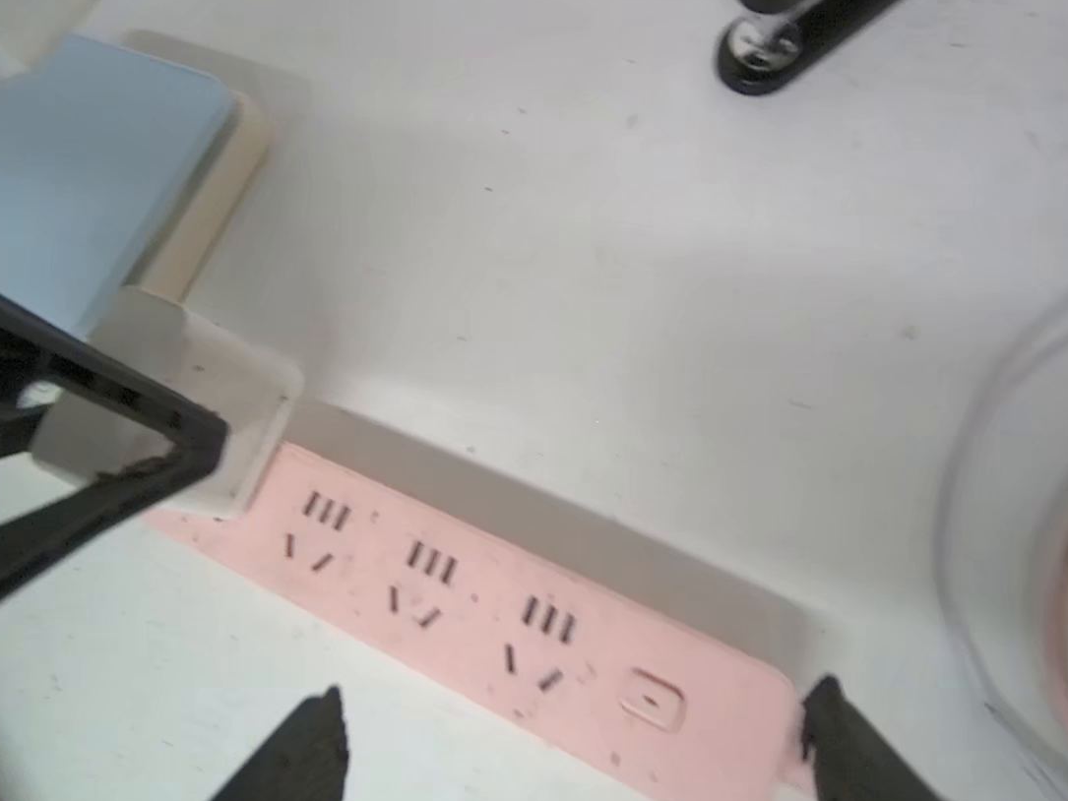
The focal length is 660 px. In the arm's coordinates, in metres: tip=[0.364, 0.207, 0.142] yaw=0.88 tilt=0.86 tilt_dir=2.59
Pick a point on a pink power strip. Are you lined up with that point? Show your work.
Pink power strip: pixel (654, 703)
Spot straight below the gripper: (625, 692)
Gap right in the image ≈ 0.008 m
Gap up in the image ≈ -0.003 m
Image right, in the arm's axes = (cos(yaw), sin(yaw)) = (cos(0.88), sin(0.88)) = (0.637, 0.771)
Image up, in the arm's axes = (-sin(yaw), cos(yaw)) = (-0.771, 0.637)
Move = gap right × image right + gap up × image up = 0.008 × (0.637, 0.771) + (-0.003) × (-0.771, 0.637) = (0.007, 0.004) m
New position = tip + move = (0.364, 0.207) + (0.007, 0.004) = (0.371, 0.211) m
Distance to move = √(0.007² + 0.004²) = 0.008 m
Lined up (within 0.02 m)? 0.008 < 0.02, so yes
